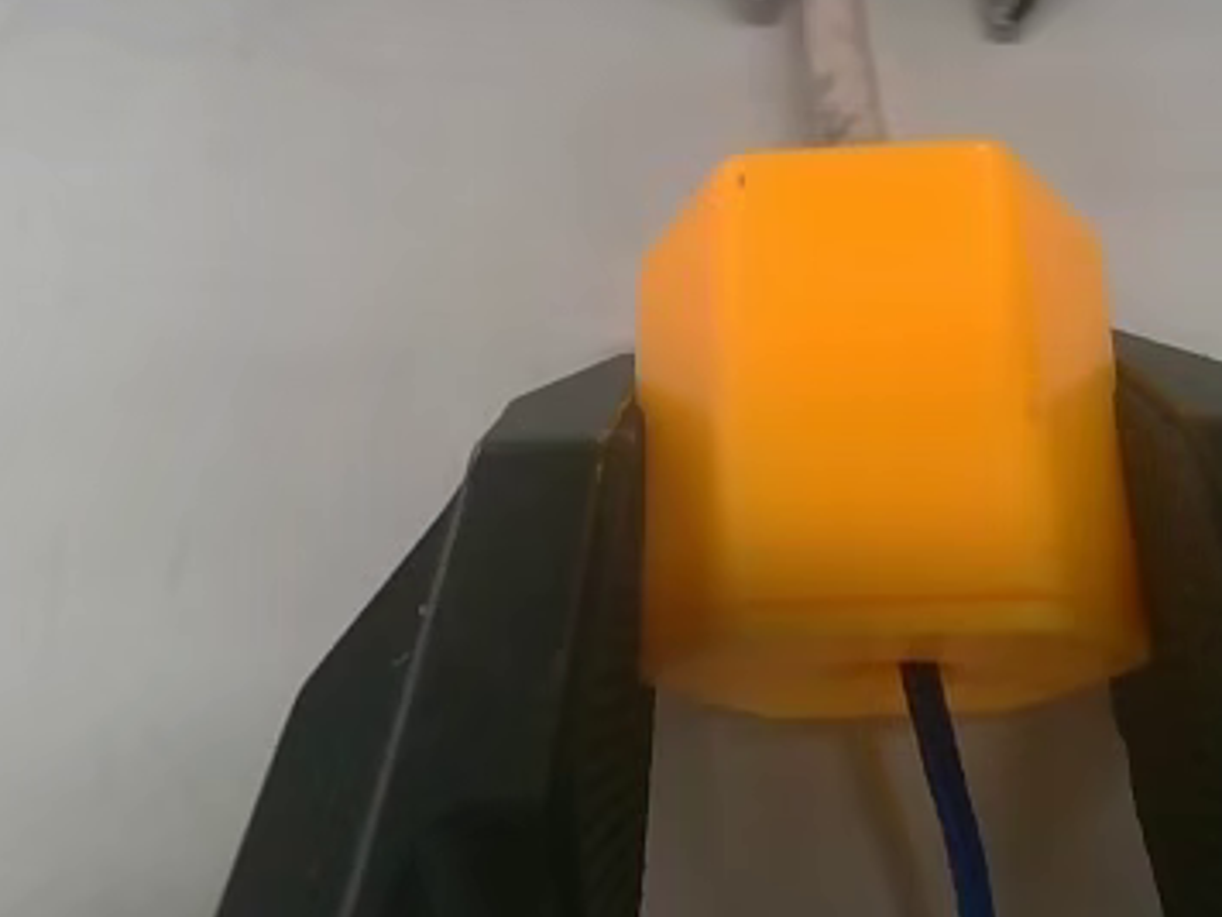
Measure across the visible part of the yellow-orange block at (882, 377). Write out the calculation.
Real span ≈ 3.5 cm
Endpoints: (871, 150), (898, 709)
Span in pixels = sqrt((898 - 871)^2 + (709 - 150)^2) = 560 px
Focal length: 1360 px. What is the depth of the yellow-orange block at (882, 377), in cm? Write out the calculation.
Depth = focal length * real span / span in pixels = 1360 * 3.5 / 560 = 8.5 cm
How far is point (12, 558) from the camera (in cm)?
10.1
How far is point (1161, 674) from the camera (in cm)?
7.7
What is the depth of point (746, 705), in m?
0.086
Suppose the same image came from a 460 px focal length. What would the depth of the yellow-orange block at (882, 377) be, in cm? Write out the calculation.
Depth = focal length * real span / span in pixels = 460 * 3.5 / 560 = 2.9 cm
